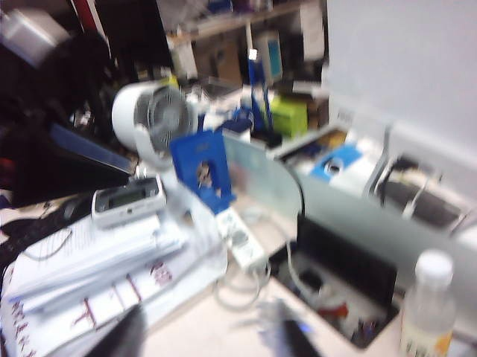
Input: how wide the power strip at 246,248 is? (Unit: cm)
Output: roughly 5.9 cm
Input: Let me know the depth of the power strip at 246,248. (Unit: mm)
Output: roughly 725 mm
